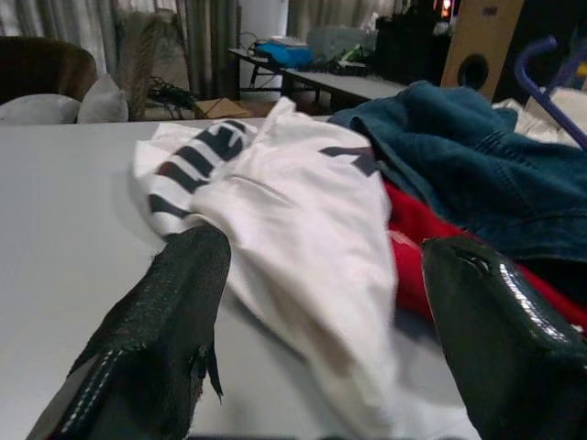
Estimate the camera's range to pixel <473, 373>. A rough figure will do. Approximately 0.08 meters.
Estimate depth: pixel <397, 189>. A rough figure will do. Approximately 0.31 meters.
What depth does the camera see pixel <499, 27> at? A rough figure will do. Approximately 0.96 meters.
